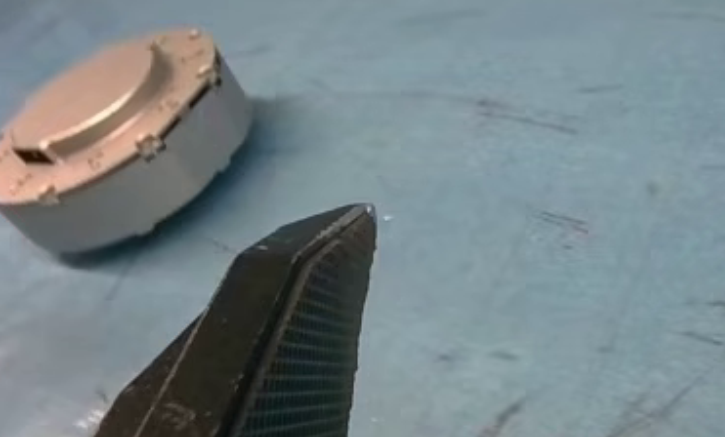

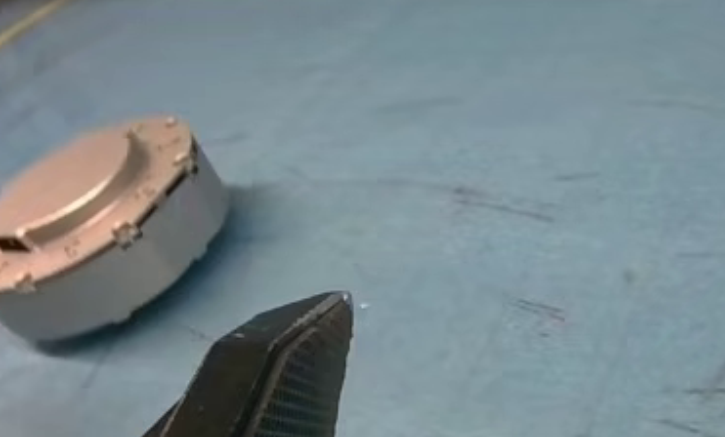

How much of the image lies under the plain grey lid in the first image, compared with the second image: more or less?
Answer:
more
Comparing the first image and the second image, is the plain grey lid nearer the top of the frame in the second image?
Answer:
no
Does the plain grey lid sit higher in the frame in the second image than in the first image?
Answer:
no
